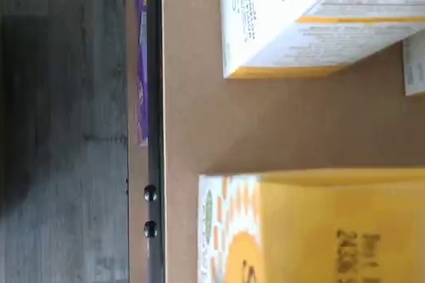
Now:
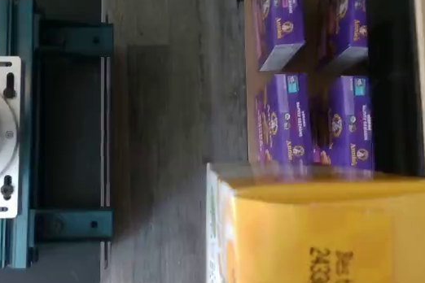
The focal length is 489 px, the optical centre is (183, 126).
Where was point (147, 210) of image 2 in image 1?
[22, 190]
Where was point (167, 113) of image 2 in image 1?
[46, 88]
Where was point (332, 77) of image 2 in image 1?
hidden
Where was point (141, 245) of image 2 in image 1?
[15, 227]
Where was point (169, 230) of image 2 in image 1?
[46, 210]
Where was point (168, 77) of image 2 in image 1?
[47, 50]
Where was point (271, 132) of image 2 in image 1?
[141, 104]
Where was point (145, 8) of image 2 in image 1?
out of view
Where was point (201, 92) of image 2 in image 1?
[83, 67]
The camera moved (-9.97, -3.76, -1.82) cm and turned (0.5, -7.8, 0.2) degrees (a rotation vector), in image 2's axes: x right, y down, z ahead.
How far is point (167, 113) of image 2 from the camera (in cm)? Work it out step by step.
Match in image 1: (46, 88)
Lens distortion: small
Without the rotation = (46, 88) rotated by (-0.5, 7.8, -0.2) degrees = (116, 94)
Disparity in x = 116 - 167 = -51 px
Pixels from centre = 116 - 183 = -67 px
Depth = (focal length × move right - pixels from centre × move ahead) / disparity = (489 × (-9.97) - (-67) × (-1.82)) / (-51) = (-4875.33 - 121.94) / (-51) = -4997.27 / (-51) = 98.0 cm
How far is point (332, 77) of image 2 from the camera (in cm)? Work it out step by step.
Match in image 1: hidden, so can't triangulate
Estimated depth ≈ 91.3 cm
